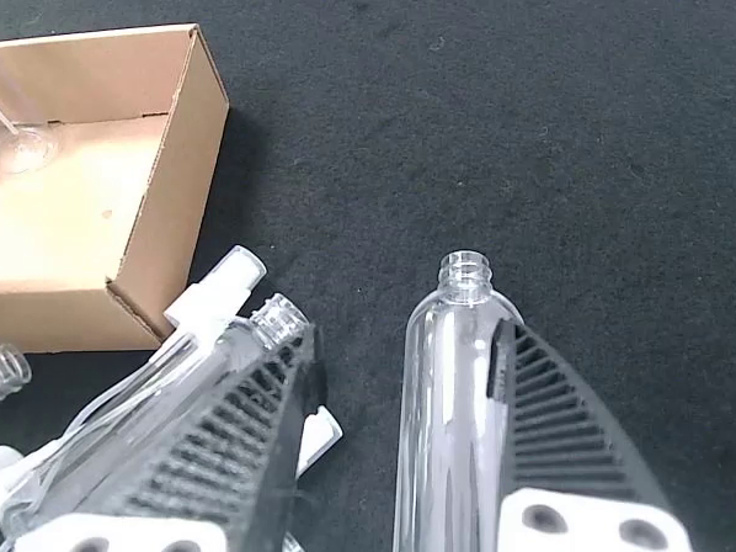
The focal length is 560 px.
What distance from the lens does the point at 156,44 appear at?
26.9cm

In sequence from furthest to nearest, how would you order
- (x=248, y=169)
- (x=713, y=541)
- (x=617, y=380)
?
(x=248, y=169) > (x=617, y=380) > (x=713, y=541)

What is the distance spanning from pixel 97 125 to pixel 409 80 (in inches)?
7.09

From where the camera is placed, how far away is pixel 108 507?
0.084 metres

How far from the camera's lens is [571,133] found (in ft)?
0.871

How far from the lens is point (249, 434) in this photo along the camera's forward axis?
101 mm

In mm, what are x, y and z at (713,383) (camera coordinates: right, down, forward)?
(120, 37, 194)

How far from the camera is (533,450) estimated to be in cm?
9.4

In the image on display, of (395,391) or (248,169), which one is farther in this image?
(248,169)

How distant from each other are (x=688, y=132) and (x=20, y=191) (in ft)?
1.108

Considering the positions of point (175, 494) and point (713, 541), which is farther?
point (713, 541)

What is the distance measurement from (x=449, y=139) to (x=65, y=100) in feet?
0.706

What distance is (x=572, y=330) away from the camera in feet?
0.694

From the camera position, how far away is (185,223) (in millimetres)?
256

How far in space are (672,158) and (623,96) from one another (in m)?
0.045

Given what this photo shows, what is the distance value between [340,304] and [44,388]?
5.00 inches

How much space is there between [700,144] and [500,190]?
0.092 metres

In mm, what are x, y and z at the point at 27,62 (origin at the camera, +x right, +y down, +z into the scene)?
(-179, -112, 293)

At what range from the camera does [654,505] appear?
3.21 inches

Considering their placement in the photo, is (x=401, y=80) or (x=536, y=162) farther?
(x=401, y=80)

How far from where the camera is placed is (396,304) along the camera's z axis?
0.229 m

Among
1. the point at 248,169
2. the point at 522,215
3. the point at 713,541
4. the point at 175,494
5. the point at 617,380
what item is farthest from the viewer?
the point at 248,169

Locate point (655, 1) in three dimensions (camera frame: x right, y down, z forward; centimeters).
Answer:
(16.0, -15.3, 30.9)
